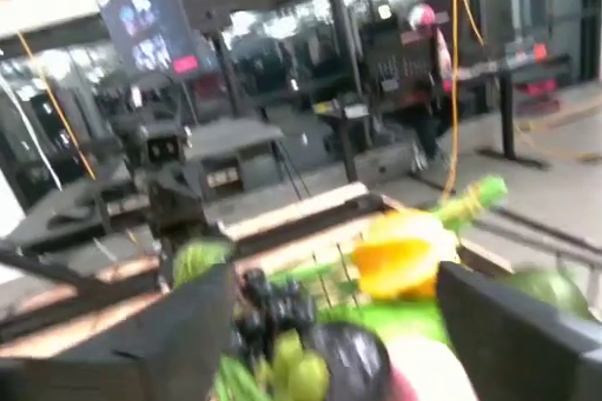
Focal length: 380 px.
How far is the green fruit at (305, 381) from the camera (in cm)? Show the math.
Actual span: about 2.0 cm
Endpoints: (289, 378), (328, 386)
Apparent span = sqrt((328 - 289)^2 + (386 - 378)^2) = 40 px
Distance from the camera = focal length * actual span / apparent span = 380 * 2.0 / 40 = 19.0 cm
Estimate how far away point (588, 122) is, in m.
3.32
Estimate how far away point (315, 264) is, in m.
0.36
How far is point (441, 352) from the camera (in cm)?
23.3
